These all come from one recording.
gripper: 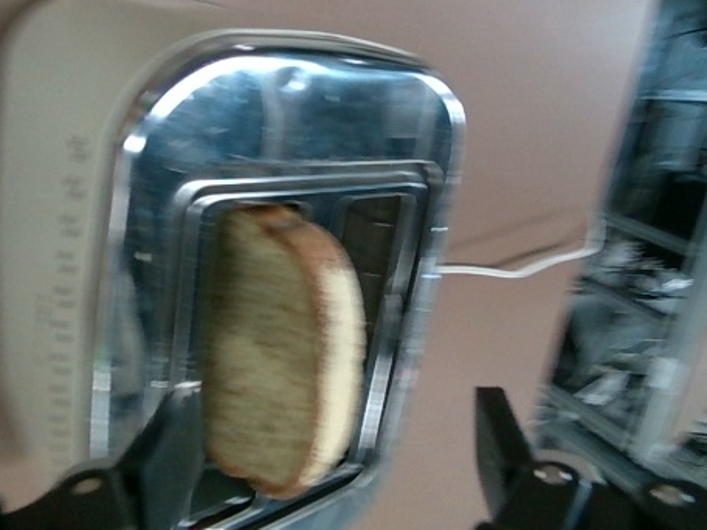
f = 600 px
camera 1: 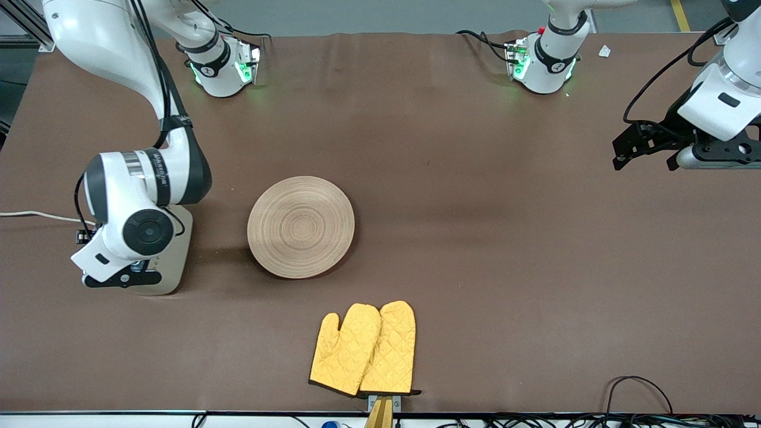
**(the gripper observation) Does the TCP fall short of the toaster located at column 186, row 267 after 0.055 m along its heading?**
No.

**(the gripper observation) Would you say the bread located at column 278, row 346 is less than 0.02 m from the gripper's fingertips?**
No.

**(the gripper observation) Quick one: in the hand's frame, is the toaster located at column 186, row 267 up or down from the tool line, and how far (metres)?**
Up 0.032 m.

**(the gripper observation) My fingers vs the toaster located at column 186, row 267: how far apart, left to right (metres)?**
Left 0.050 m.

